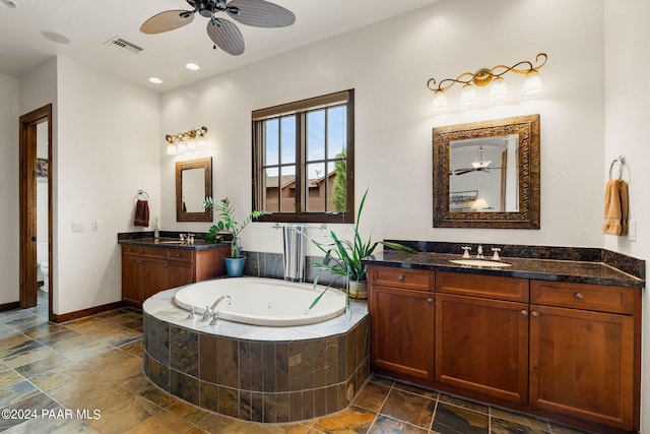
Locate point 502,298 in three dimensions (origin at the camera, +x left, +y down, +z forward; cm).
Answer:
(-106, 49, 186)

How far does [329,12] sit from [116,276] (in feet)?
12.8

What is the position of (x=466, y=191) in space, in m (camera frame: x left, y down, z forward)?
(-1.10, -0.20, 2.42)

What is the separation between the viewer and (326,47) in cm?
306

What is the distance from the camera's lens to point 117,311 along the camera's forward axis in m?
3.82

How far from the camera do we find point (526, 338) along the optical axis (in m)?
1.80

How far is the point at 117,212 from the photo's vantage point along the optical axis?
3.95 m

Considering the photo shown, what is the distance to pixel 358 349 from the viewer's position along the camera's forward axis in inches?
81.6

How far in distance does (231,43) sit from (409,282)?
217 cm

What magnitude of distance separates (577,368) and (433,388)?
0.83 m

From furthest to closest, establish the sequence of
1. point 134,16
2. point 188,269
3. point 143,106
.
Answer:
point 143,106, point 188,269, point 134,16

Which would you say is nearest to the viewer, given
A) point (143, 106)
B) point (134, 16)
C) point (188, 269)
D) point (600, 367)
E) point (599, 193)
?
point (600, 367)

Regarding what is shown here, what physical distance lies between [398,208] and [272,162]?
5.11ft

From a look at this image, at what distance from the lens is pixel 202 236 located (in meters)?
3.97

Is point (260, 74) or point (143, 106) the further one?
point (143, 106)

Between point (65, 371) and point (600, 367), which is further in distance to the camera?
point (65, 371)

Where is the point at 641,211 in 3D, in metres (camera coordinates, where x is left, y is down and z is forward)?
(-1.64, -0.03, 1.61)

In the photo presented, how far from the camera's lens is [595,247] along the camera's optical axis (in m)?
2.06

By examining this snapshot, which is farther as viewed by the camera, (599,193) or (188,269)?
(188,269)

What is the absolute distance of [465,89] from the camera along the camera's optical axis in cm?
232

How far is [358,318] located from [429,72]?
2.04m

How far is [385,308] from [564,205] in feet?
4.65

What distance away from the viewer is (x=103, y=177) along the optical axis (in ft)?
12.4
